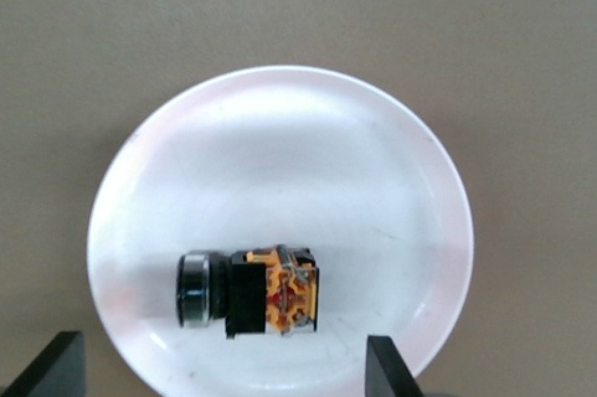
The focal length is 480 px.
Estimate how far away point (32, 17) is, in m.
0.221
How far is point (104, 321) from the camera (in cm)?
23.0
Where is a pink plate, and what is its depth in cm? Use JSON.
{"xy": [283, 151], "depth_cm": 23.7}
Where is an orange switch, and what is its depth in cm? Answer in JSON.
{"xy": [252, 290], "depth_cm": 22.0}
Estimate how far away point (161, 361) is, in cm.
24.6
